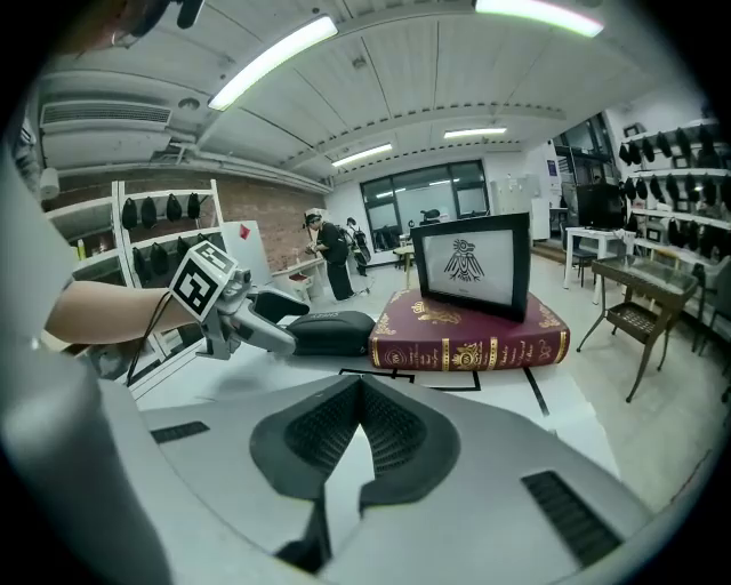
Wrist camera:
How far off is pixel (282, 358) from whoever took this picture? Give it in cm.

27.0 cm.

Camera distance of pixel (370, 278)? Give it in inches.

155.3 in.

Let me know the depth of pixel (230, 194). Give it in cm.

212.3 cm.

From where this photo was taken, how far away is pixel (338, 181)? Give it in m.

4.628 m.

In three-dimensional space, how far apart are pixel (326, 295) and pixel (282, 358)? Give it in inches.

124.0 in.

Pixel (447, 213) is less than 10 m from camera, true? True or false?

True.

